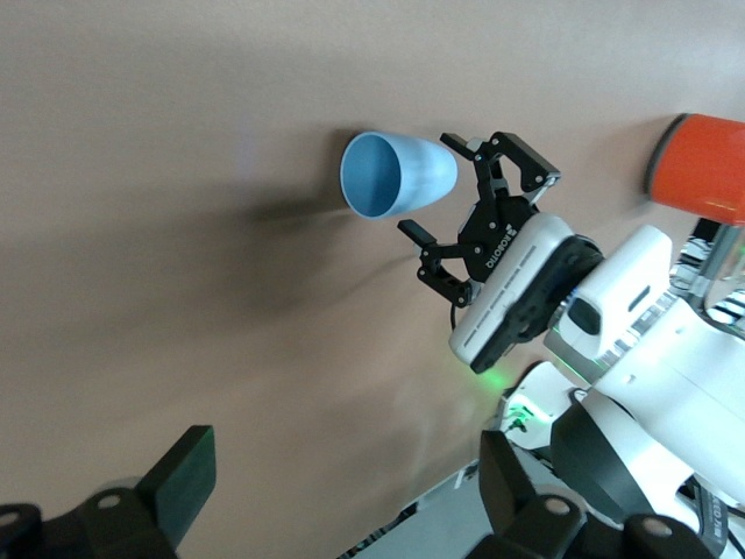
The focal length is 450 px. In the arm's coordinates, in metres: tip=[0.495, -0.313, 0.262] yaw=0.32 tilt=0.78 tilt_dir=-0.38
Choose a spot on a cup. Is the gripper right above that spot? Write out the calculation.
Cup: pixel (378, 181)
Where the gripper would land: (151, 224)
Gap right in the picture ~ 0.213 m
Gap up in the picture ~ -0.013 m (measured in the arm's xy plane; from this camera angle, the point appears above the landing spot)
Picture right, in the arm's axes = (cos(yaw), sin(yaw)) = (cos(0.32), sin(0.32)) = (0.949, 0.315)
Picture up, in the arm's axes = (-sin(yaw), cos(yaw)) = (-0.315, 0.949)
Move = gap right * picture right + gap up * picture up = 0.213 * (0.949, 0.315) + (-0.013) * (-0.315, 0.949) = (0.206, 0.055) m
Target = tip + move = (0.495, -0.313) + (0.206, 0.055) = (0.701, -0.258) m
Distance to move = sqrt(0.206**2 + 0.055**2) = 0.213 m
Lined up (within 0.02 m)? 0.213 >= 0.02, so no
